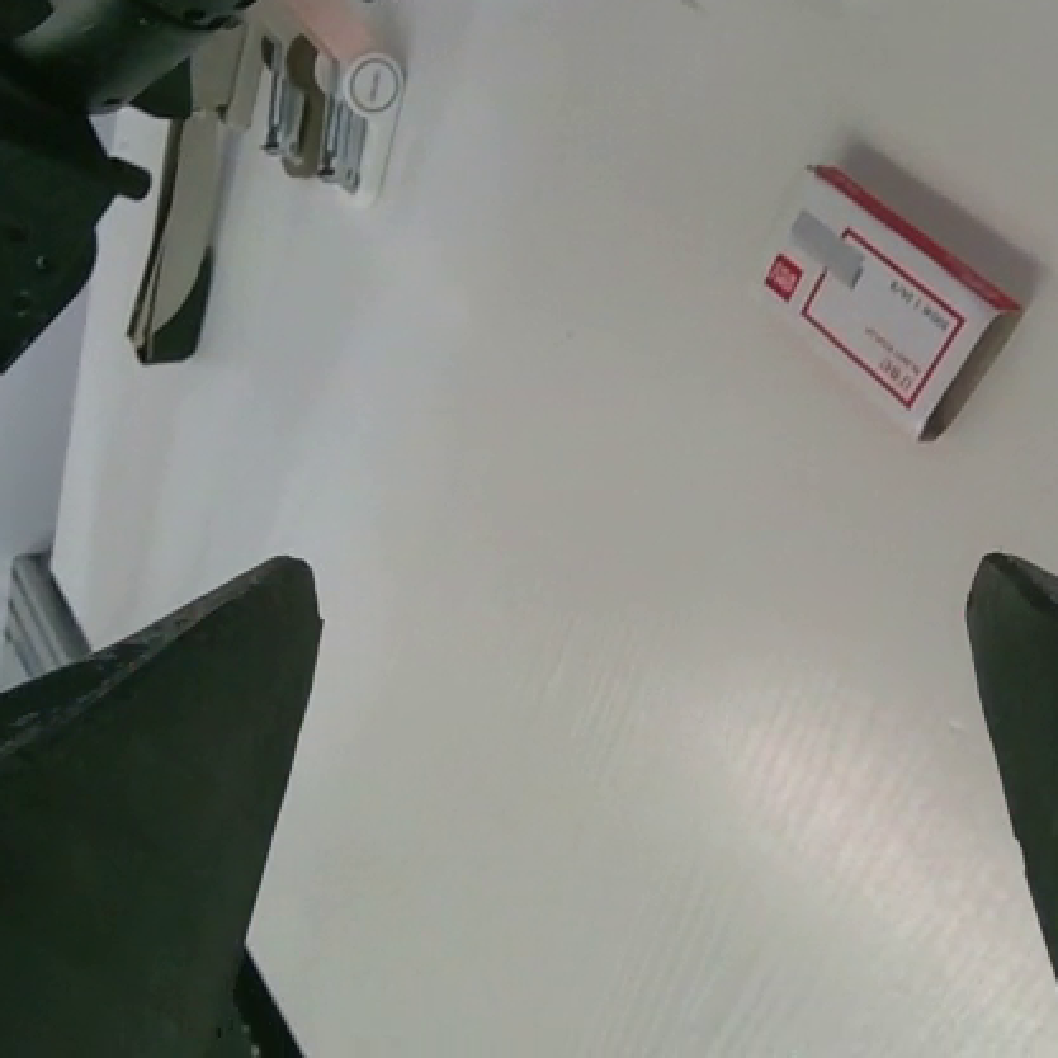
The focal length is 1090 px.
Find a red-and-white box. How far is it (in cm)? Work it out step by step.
Pixel: (901, 315)
Edge pixels: (832, 365), (925, 235)
Apparent size = √((925 - 832)² + (365 - 235)²) = 160 px
Actual size ≈ 4.0 cm
Distance from the camera = focal length · actual size / apparent size = 1090 · 4.0 / 160 = 27.2 cm
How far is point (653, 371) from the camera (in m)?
0.35
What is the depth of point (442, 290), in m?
0.43
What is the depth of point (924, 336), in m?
0.27
